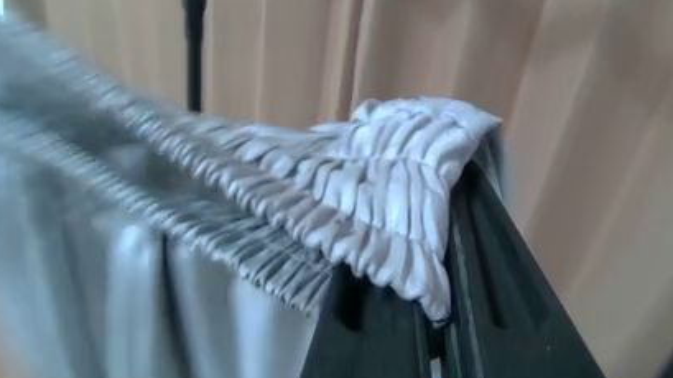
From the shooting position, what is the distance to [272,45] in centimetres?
104.3

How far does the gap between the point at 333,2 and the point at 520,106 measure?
363 mm

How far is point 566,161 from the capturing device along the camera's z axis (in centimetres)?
78.7

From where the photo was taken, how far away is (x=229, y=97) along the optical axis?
111.7cm

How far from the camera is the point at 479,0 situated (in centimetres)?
76.6

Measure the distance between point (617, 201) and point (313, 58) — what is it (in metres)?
0.572

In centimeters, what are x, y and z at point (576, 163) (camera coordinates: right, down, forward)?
(36.5, -3.8, 78.3)

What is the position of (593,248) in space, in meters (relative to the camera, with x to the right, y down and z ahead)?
(0.414, 0.097, 0.828)

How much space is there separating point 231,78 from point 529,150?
601mm

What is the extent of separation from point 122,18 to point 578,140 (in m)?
1.048

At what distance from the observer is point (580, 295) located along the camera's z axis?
874mm

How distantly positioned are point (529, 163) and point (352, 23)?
37.1cm

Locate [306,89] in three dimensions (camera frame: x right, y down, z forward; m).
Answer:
(-0.052, -0.188, 1.034)

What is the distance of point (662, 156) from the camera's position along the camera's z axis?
0.698m

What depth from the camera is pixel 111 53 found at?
4.548 feet

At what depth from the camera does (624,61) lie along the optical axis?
0.682 metres

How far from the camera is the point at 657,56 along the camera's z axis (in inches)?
25.84

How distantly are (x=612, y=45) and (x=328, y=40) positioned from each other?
47.1 centimetres
